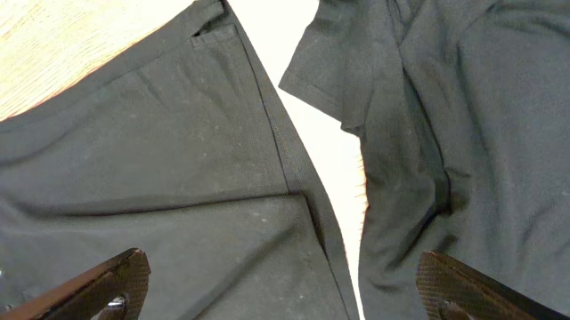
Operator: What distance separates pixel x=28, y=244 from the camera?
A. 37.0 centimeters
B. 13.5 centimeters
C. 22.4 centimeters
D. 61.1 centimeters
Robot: A
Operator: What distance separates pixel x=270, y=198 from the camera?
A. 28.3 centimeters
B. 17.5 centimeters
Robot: A
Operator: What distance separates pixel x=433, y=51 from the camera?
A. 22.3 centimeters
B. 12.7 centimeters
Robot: A
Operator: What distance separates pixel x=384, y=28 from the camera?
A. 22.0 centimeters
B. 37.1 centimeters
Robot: A
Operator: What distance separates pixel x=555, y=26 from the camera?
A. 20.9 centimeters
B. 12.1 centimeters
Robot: A
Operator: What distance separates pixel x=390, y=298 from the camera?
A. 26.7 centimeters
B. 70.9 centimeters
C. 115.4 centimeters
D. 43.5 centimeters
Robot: A
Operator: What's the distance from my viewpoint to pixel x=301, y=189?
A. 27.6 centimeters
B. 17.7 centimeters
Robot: A
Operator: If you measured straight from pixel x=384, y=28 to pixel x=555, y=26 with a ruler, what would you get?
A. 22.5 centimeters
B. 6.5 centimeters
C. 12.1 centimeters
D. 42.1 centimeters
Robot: C
